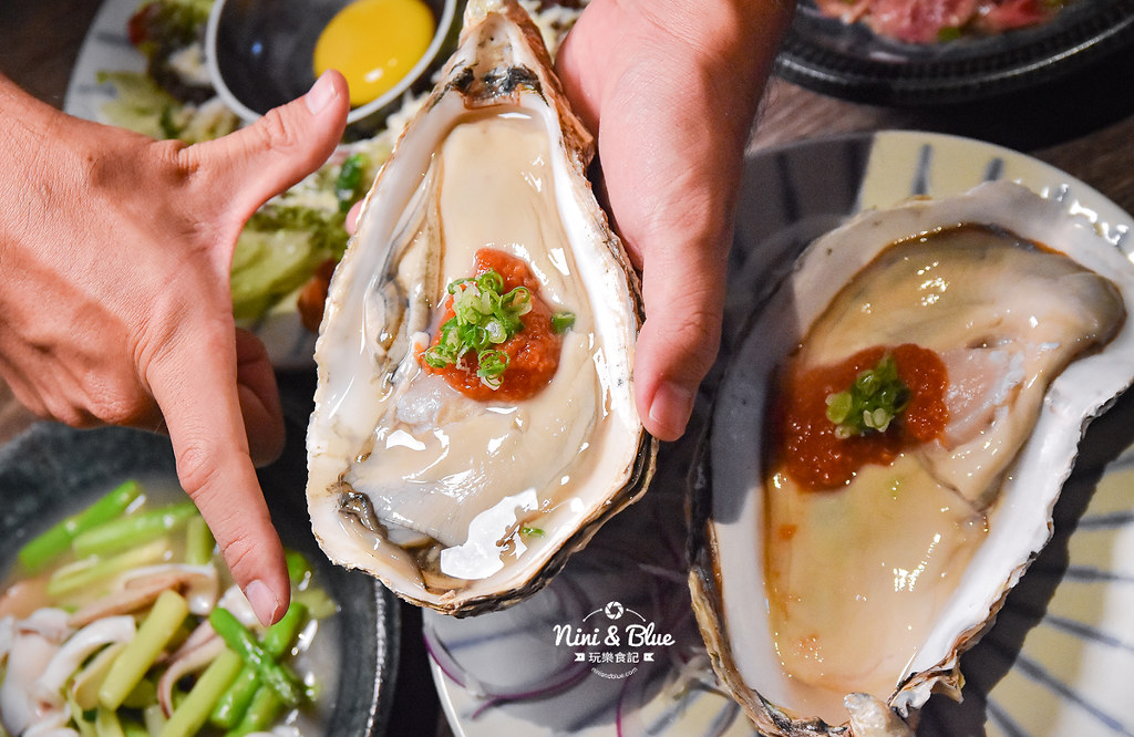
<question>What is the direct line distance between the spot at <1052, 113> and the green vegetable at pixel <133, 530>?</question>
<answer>31.2 cm</answer>
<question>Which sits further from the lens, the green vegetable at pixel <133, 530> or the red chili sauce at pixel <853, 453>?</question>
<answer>The green vegetable is farther.</answer>
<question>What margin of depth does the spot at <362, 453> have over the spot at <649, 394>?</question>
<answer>That's about 4.0 cm.</answer>
